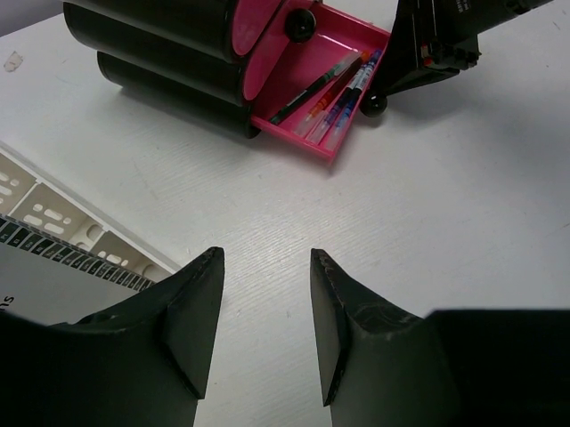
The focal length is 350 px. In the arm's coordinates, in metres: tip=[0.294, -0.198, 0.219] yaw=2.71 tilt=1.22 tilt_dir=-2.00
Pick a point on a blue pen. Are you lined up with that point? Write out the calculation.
Blue pen: at (339, 126)
Where the gripper would land if lowered vertically: (278, 304)
Offset right in the image: about 0.068 m
Offset up in the image: about 0.185 m
Image right, in the arm's axes = (cos(yaw), sin(yaw)) = (cos(2.71), sin(2.71)) = (-0.908, 0.418)
Image up, in the arm's axes = (-sin(yaw), cos(yaw)) = (-0.418, -0.908)
Move = offset right * image right + offset up * image up = 0.068 * (-0.908, 0.418) + 0.185 * (-0.418, -0.908) = (-0.139, -0.140) m
Goal = tip + move = (0.294, -0.198) + (-0.139, -0.140) = (0.155, -0.338) m
Length of the move = sqrt((-0.139)^2 + (-0.140)^2) = 0.197 m
Lined up (within 0.02 m)? 0.197 >= 0.02, so no
